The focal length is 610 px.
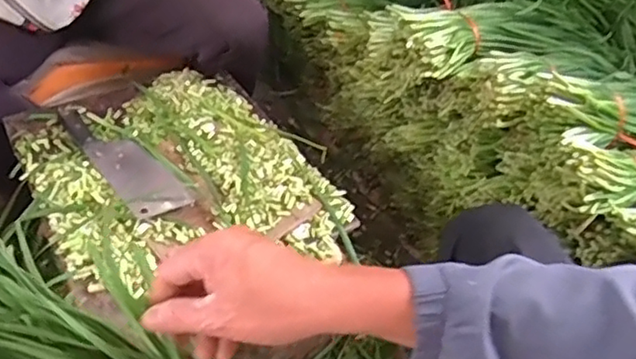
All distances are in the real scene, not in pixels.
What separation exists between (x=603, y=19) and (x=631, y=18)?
60 millimetres

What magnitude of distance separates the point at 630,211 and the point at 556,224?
0.103 meters

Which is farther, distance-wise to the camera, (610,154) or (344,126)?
(344,126)

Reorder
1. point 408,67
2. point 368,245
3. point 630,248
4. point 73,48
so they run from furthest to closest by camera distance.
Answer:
point 368,245 > point 73,48 > point 408,67 > point 630,248

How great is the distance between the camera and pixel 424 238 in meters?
1.195

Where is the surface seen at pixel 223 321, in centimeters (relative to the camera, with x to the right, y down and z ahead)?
(-6.1, 9.2, 39.9)

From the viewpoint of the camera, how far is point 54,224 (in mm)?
795

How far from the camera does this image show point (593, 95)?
82.4 cm

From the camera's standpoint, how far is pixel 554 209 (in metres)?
0.843

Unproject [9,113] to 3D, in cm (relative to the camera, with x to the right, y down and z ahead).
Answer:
(-49.2, -10.5, 97.8)

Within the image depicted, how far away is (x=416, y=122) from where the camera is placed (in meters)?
1.045

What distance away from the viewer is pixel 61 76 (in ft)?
3.626

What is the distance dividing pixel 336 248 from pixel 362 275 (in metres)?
0.441

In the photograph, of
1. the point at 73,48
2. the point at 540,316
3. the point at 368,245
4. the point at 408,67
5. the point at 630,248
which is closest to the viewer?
the point at 540,316

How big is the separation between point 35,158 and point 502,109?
0.678 m

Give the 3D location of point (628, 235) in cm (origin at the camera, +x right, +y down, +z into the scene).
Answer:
(40.7, 7.4, 80.4)

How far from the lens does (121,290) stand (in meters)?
0.753

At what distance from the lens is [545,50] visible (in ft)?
3.316

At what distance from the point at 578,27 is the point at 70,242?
911 mm

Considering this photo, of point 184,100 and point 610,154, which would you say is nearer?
point 610,154

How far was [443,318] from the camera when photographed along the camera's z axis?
39.5 cm

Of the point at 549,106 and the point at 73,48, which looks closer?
the point at 549,106

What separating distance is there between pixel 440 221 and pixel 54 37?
2.434 feet
